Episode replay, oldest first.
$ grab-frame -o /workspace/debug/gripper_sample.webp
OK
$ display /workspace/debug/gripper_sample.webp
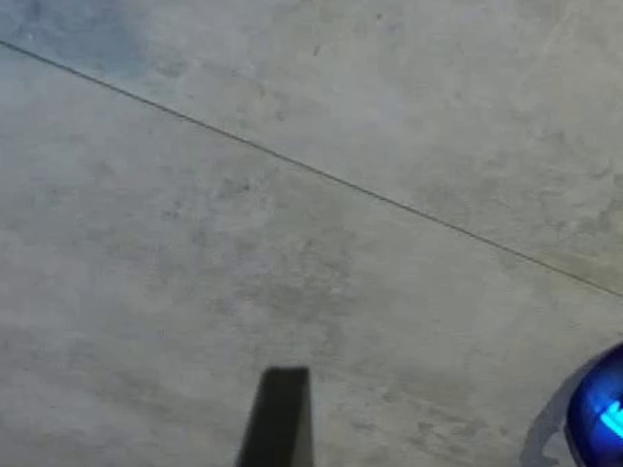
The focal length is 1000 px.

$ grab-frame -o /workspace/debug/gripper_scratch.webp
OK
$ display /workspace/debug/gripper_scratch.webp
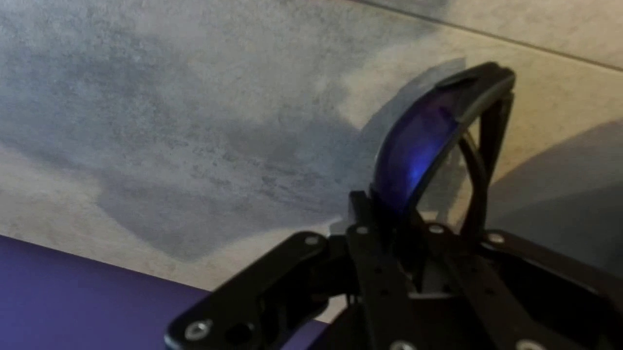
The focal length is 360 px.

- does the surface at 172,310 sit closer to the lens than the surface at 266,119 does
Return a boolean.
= False
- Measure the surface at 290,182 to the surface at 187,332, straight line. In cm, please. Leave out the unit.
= 11.6
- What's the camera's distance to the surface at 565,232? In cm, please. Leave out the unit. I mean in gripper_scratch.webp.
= 18.0
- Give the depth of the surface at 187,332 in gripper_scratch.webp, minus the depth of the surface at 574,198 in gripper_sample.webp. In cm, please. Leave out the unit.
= -32.5
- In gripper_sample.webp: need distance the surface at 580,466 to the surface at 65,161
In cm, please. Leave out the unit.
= 25.3
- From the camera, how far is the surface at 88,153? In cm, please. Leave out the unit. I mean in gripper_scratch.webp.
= 20.5
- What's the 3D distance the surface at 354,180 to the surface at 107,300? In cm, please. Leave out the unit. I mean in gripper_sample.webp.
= 11.7
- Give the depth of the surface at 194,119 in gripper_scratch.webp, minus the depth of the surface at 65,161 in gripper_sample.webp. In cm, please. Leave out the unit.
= -22.6
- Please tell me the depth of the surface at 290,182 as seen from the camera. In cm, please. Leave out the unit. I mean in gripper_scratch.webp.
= 19.2
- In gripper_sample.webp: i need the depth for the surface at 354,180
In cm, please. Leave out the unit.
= 40.5
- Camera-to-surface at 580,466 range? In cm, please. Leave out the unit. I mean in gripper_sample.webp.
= 43.0
